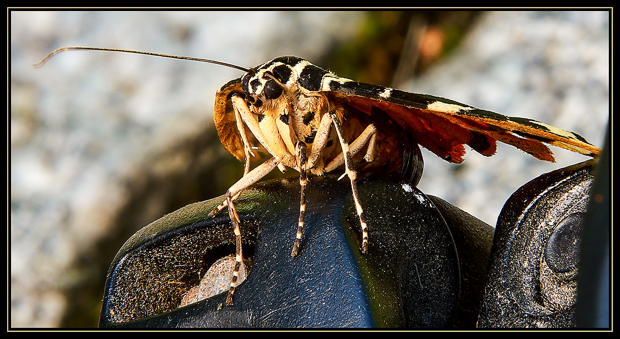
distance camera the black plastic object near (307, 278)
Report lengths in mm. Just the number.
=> 48
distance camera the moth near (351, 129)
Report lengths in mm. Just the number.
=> 66
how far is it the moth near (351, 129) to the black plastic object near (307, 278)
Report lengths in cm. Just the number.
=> 2.2
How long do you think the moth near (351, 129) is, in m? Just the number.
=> 0.058
